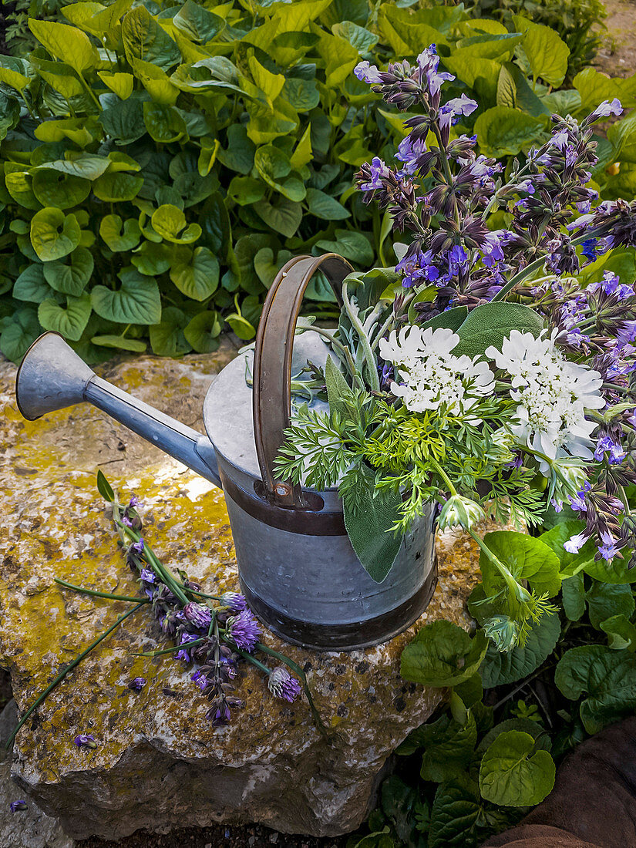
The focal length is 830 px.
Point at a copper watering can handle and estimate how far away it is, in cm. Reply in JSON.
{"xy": [281, 363], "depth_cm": 44.8}
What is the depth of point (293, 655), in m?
0.622
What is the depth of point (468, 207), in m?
0.454
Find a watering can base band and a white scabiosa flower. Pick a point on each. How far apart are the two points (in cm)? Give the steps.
Watering can base band: at (344, 630), depth ≈ 58.6 cm
White scabiosa flower: at (549, 396), depth ≈ 40.5 cm
Offset across the image ≈ 18.5 cm
Depth offset = 58.6 - 40.5 = 18.1 cm
Total distance = √(offset across the image² + depth offset²) = √(18.5² + 18.1²) = 25.9 cm
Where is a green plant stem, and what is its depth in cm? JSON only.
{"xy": [68, 669], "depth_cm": 61.9}
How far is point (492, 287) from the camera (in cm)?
46.4
